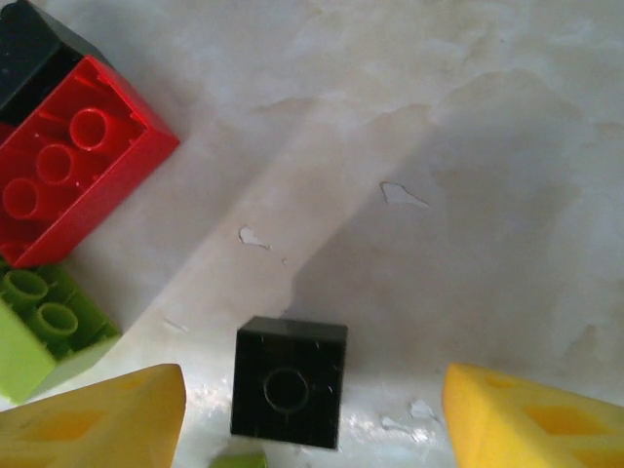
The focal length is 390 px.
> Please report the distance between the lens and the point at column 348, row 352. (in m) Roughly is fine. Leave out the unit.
0.13
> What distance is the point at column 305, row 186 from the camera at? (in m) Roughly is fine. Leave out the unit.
0.13
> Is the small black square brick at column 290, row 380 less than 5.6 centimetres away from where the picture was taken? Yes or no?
No
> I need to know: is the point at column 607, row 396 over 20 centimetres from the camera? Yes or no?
No
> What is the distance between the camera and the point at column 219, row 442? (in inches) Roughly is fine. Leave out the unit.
5
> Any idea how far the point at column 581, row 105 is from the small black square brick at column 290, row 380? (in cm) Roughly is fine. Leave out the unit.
12
